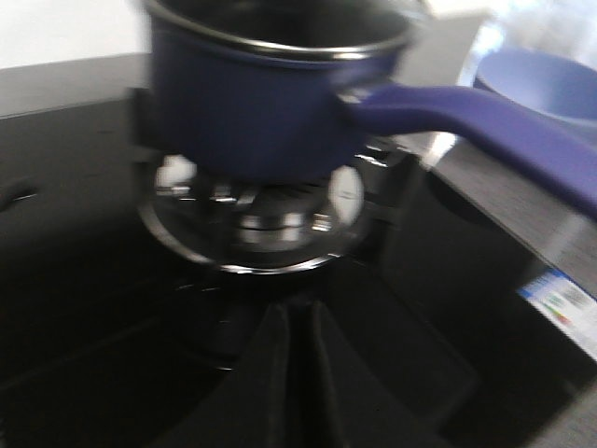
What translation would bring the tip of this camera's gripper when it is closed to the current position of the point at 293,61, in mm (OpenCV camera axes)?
(-2, -101, 100)

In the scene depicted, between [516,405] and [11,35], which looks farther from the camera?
[11,35]

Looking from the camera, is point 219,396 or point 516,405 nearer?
point 219,396

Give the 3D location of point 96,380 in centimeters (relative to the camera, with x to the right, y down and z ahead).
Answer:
(-10.6, 9.1, 24.2)

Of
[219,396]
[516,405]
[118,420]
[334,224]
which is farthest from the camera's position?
[334,224]

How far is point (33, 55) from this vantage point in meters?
0.459

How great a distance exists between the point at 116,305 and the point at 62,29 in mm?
320

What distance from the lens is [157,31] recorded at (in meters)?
0.239

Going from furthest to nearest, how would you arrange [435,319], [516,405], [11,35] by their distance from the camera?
[11,35], [435,319], [516,405]

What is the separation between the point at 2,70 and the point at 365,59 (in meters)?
0.398

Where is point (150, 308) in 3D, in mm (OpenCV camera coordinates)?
(-89, 62, 277)

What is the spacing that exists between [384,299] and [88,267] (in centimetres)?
19.1

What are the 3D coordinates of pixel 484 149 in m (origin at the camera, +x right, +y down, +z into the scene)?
(0.075, -0.022, 0.186)

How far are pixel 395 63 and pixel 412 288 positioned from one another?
0.482 ft

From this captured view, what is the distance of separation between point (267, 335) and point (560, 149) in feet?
0.438

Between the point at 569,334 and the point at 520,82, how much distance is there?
27.5cm

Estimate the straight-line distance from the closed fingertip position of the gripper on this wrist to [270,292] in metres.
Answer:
0.177

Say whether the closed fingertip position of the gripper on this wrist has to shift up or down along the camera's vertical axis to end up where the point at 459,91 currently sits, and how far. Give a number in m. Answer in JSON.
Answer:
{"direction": "up", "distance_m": 0.082}

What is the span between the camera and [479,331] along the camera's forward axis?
0.289 meters

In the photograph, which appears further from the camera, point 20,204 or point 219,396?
point 20,204

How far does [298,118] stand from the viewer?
243 millimetres

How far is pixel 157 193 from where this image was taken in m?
0.338

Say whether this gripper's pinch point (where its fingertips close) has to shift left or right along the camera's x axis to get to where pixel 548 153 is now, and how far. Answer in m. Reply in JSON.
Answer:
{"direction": "right", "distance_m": 0.091}

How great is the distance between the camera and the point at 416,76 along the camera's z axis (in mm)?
546

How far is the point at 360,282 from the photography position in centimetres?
30.5

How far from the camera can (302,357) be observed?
0.106 m

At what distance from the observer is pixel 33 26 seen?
1.451 feet
